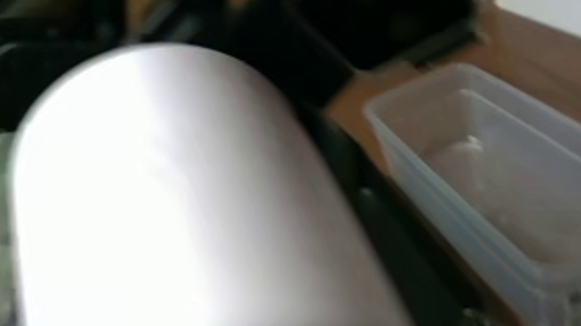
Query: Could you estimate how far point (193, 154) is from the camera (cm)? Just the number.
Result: 9.5
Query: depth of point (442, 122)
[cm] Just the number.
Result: 73.7
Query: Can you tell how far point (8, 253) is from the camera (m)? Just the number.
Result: 0.995
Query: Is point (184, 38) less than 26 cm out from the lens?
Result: yes
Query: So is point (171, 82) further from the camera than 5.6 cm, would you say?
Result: yes
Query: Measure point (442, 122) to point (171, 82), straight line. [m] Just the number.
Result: 0.660
